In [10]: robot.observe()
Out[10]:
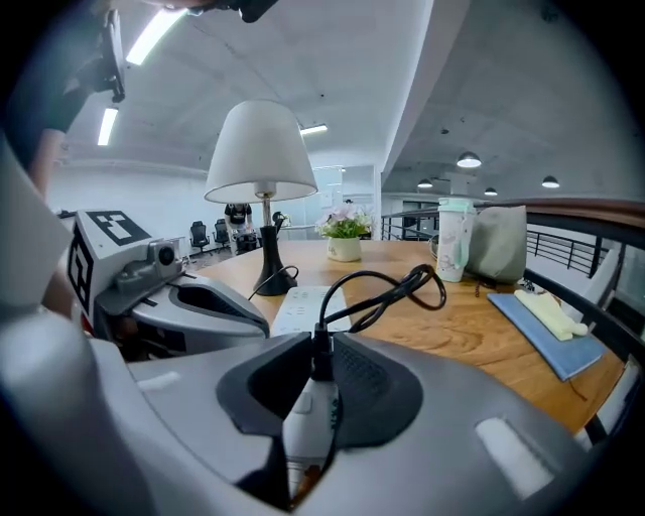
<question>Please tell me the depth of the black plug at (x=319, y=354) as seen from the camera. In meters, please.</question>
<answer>0.10 m</answer>
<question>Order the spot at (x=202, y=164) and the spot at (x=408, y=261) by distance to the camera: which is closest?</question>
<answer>the spot at (x=408, y=261)</answer>
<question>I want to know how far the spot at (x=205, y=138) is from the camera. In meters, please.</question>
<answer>3.02 m</answer>
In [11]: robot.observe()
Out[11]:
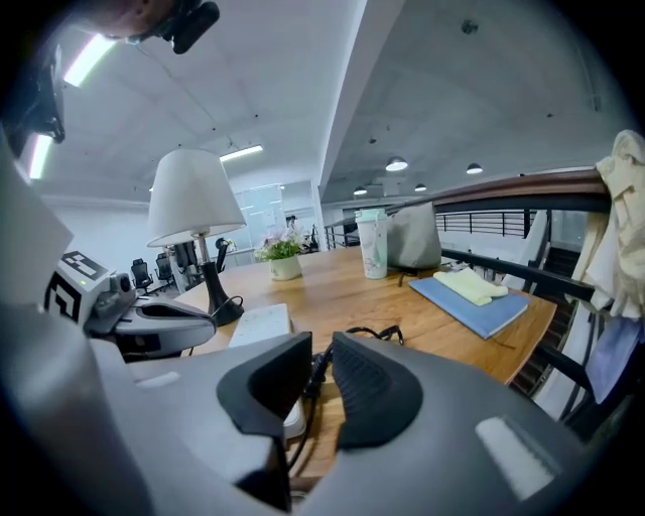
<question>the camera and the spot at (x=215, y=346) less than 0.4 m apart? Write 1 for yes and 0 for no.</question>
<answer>1</answer>
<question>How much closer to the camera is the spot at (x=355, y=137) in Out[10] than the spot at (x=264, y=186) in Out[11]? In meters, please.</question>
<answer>0.59 m</answer>
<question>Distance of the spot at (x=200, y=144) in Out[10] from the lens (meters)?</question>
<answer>3.20 m</answer>
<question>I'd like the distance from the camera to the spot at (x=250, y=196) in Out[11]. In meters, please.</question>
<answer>3.76 m</answer>
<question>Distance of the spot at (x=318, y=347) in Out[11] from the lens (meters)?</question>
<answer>0.20 m</answer>
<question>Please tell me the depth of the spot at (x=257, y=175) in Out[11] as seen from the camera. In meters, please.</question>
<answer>3.70 m</answer>
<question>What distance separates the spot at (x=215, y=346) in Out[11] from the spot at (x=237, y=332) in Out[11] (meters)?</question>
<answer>0.06 m</answer>
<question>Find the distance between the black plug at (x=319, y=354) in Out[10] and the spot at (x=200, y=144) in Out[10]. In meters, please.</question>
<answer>5.95 m</answer>
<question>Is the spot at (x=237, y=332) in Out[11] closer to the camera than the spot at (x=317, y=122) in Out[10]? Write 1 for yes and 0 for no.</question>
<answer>1</answer>
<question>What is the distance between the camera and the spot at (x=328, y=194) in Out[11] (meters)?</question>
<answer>5.44 m</answer>
